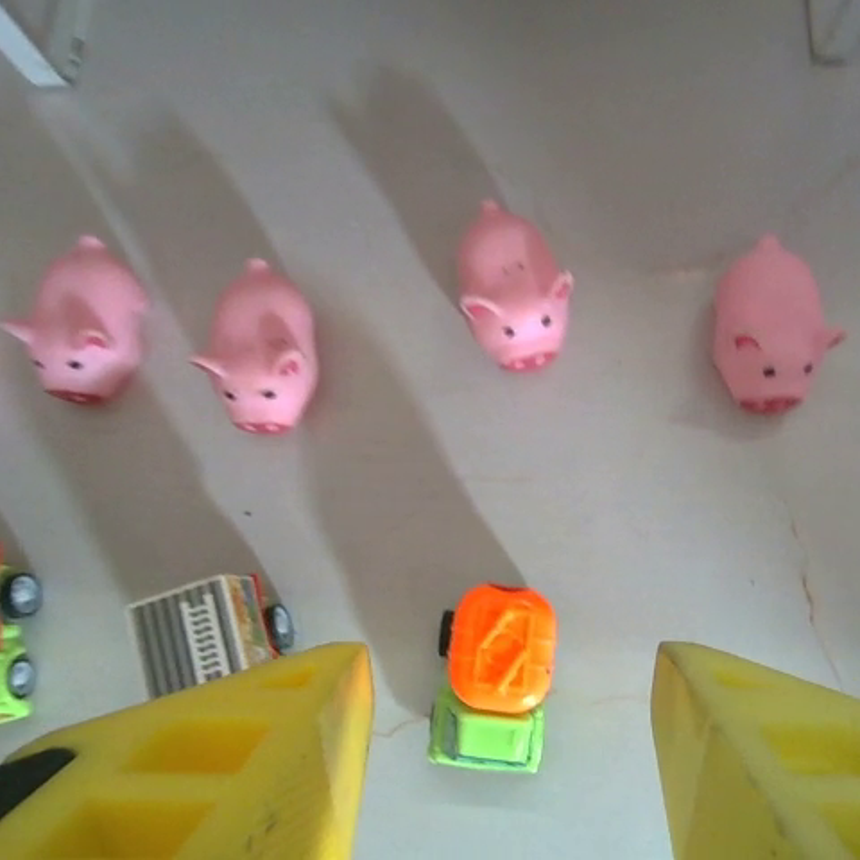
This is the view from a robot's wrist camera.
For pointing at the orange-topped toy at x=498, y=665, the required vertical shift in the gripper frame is down.
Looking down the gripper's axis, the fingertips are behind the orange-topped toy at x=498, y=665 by 54 millimetres.
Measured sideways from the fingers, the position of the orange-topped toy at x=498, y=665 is 3 millimetres to the left.
